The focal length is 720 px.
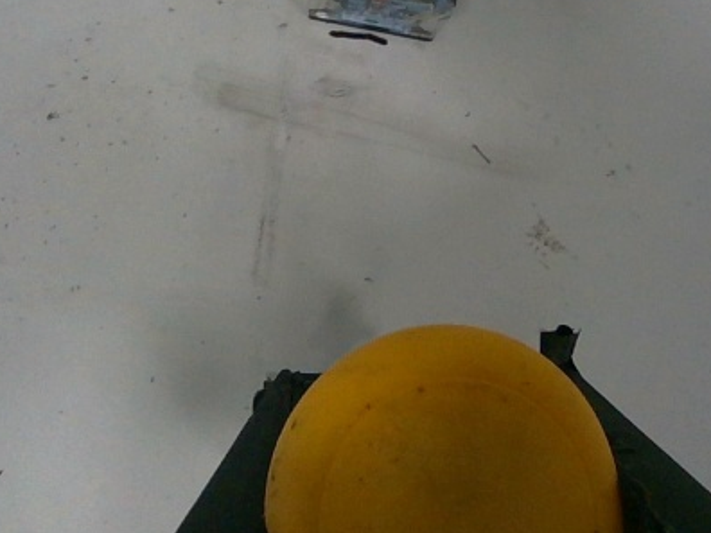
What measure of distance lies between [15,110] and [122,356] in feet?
0.213

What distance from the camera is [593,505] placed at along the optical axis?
0.075 meters

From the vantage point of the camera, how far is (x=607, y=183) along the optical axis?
173 mm

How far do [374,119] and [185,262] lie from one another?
5.7 cm

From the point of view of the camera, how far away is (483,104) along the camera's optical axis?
17.5cm

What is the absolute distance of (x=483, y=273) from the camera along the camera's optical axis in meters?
0.167

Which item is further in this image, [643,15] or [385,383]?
[643,15]

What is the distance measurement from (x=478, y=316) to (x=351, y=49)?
7.2 centimetres

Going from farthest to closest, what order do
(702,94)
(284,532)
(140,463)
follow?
(702,94)
(140,463)
(284,532)

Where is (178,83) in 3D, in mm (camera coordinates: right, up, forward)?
(-43, 45, 170)

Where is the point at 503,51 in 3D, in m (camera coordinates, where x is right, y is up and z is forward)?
(0.037, 0.054, 0.178)

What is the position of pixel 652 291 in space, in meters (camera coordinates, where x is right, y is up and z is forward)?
(0.069, -0.006, 0.169)

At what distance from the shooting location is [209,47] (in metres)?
0.173

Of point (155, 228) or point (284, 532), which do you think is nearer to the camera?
point (284, 532)

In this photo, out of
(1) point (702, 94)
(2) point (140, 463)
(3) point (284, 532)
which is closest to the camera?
(3) point (284, 532)

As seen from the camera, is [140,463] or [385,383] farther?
[140,463]

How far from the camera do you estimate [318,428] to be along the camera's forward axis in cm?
7.5

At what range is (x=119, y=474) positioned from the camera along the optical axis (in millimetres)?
154

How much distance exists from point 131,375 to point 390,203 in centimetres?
7.0

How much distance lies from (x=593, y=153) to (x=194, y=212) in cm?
9.7

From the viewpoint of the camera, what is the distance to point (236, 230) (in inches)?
6.51

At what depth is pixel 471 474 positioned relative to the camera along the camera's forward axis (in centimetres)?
7.3
